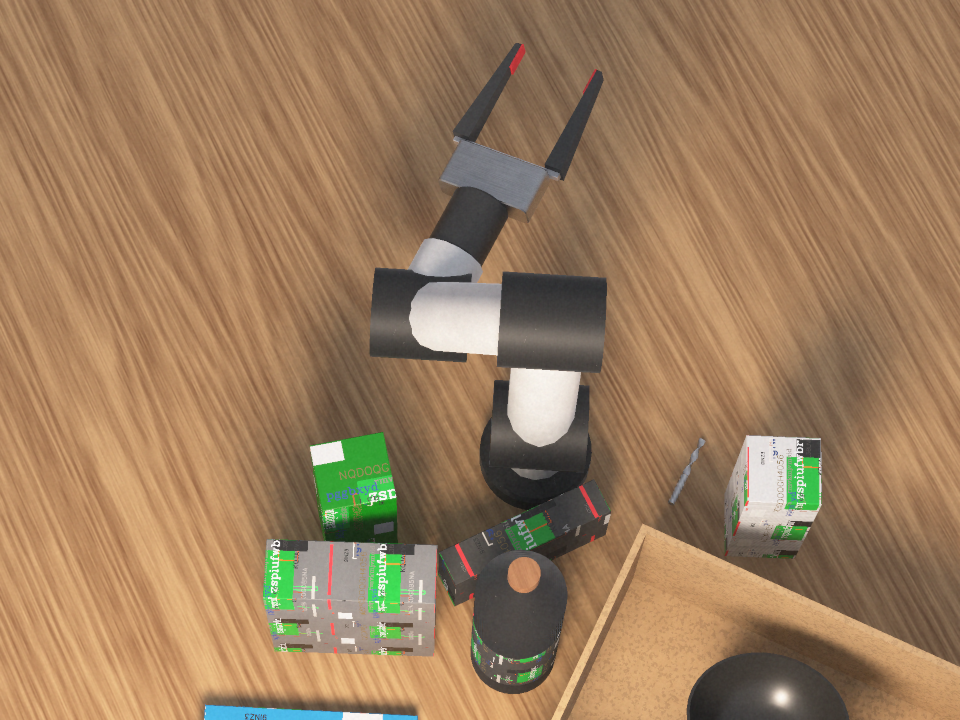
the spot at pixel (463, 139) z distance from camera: 9 ft
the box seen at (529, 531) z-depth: 9 ft
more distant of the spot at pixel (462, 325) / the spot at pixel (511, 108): the spot at pixel (511, 108)
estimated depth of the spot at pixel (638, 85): 10 ft
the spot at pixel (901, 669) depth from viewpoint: 8 ft
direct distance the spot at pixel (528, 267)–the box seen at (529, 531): 1 ft
